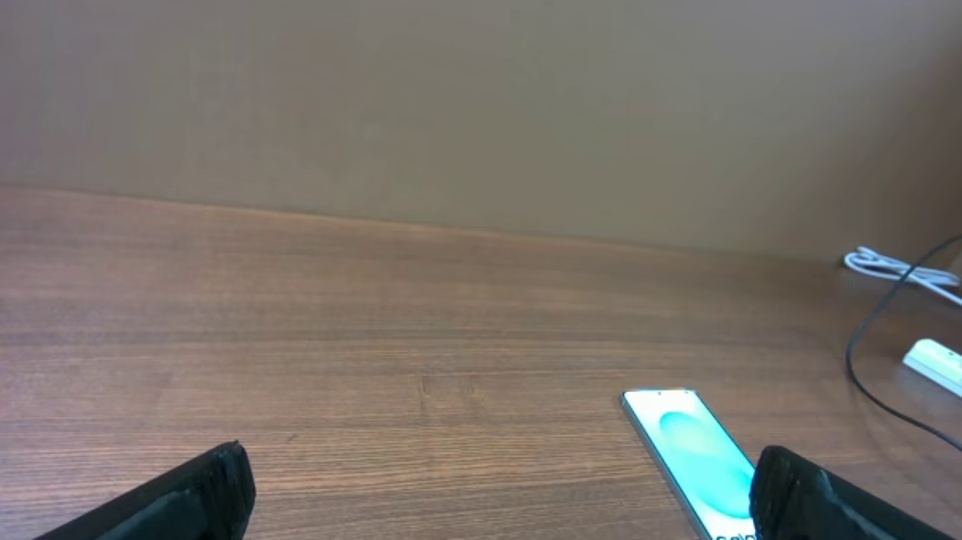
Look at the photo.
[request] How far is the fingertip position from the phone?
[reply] 30.7 cm
